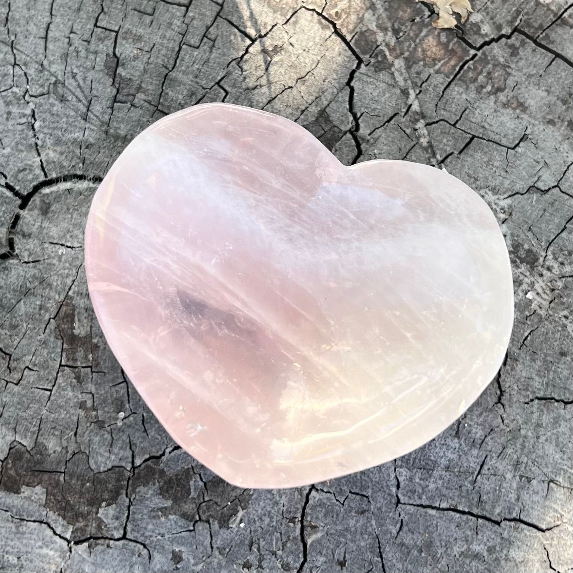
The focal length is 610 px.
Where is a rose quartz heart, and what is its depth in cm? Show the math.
Position in the image: (294, 295)
Opposite edges: (88, 218), (495, 373)
Span in the image = sqrt((495 - 88)^2 + (373 - 218)^2) = 436 px
Actual span ≈ 9.8 cm
Depth = focal length * actual span / span in the image = 610 * 9.8 / 436 = 13.7 cm
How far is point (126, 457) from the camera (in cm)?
15.0
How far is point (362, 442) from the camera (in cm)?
13.6
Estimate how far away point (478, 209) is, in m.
0.139
